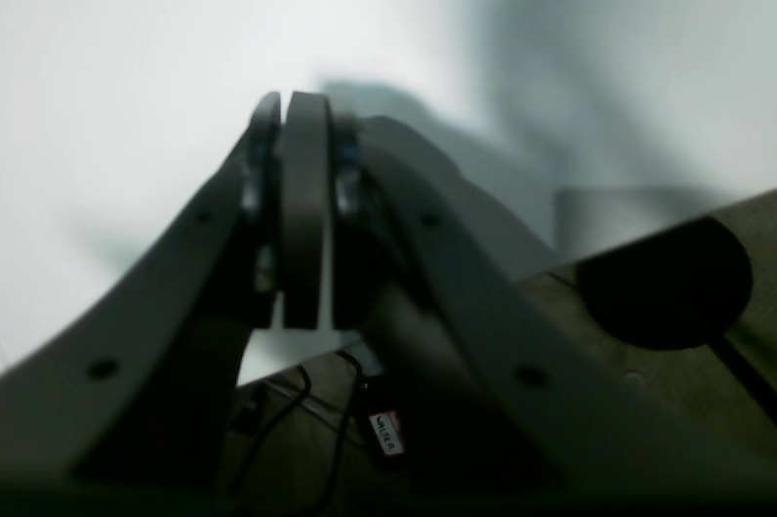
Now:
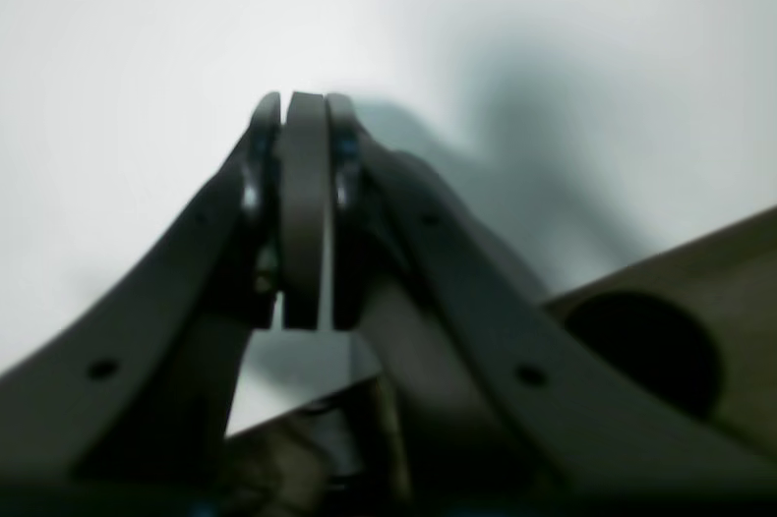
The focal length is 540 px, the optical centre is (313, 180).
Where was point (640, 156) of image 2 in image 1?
[751, 77]
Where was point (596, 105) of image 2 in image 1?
[702, 13]
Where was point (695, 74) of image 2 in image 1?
out of view
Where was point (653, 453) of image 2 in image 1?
on the gripper
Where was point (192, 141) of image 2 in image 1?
[210, 60]
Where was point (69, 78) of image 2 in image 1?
out of view
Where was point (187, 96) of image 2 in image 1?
[203, 8]
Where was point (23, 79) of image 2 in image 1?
out of view
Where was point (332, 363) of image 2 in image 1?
hidden
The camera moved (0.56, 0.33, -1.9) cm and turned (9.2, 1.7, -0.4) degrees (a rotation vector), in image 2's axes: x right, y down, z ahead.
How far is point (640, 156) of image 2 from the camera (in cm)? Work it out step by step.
Same point in image 1: (751, 77)
Lens distortion: small
With the camera's turn undone = (751, 77) rotated by (-9.2, -1.7, 0.4) degrees = (719, 169)
Shift in x = 719 - 640 = 79 px
Pixels from centre = 719 - 313 = 406 px
Depth = (focal length · move right - pixels from centre · move ahead) / shift = (540 · 0.56 - 406 · (-1.9)) / 79 = (302.4 - (-771.4)) / 79 = 1073.8 / 79 = 13.6 cm
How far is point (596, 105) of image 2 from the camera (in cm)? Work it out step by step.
Same point in image 1: (702, 13)
Lens distortion: small
With the camera's turn undone = (702, 13) rotated by (-9.2, -1.7, 0.4) degrees = (666, 109)
Shift in x = 666 - 596 = 70 px
Pixels from centre = 666 - 313 = 353 px
Depth = (focal length · move right - pixels from centre · move ahead) / shift = (540 · 0.56 - 353 · (-1.9)) / 70 = (302.4 - (-670.7)) / 70 = 973.1 / 70 = 13.9 cm
